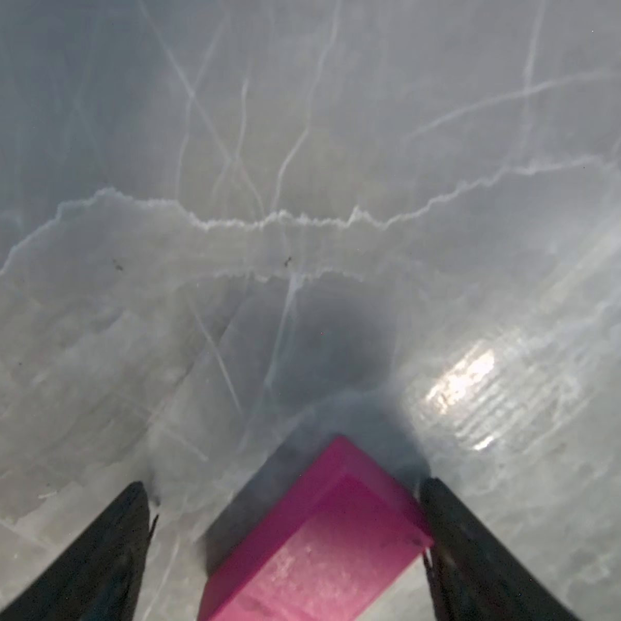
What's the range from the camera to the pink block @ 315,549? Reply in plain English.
Approximately 9 cm.
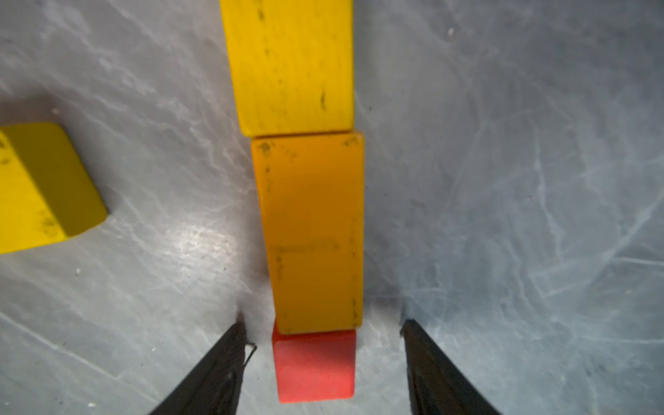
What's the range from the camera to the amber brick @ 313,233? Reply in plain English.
Approximately 7 cm.
